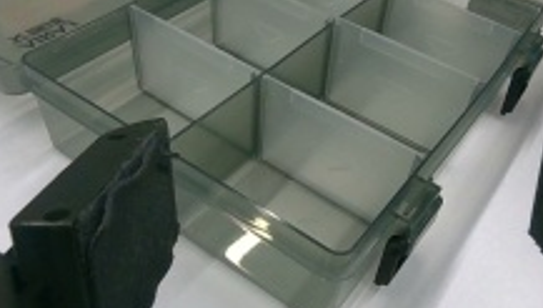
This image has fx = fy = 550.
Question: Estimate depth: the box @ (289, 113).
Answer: Its depth is about 19.2cm.

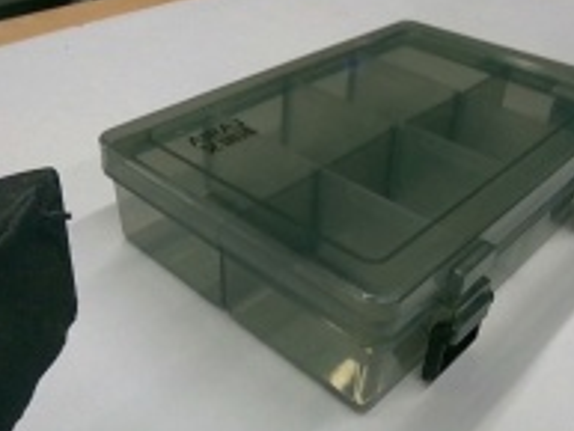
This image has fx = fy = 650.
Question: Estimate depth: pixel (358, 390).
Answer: Its depth is about 19.2cm.

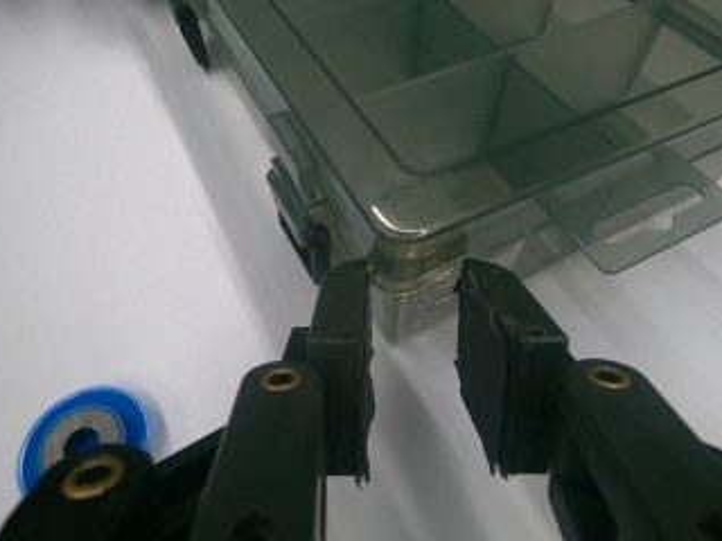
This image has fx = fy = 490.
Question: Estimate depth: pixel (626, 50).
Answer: Its depth is about 14.0cm.

